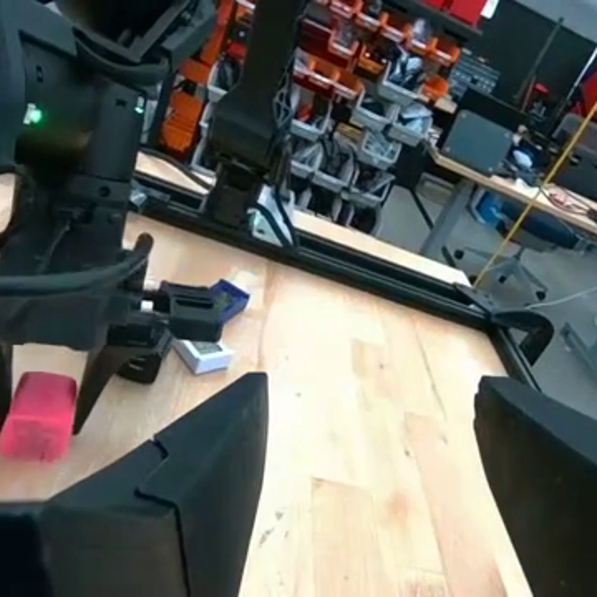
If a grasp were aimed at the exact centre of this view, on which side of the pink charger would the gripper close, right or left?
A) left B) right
B
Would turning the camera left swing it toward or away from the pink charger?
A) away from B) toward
B
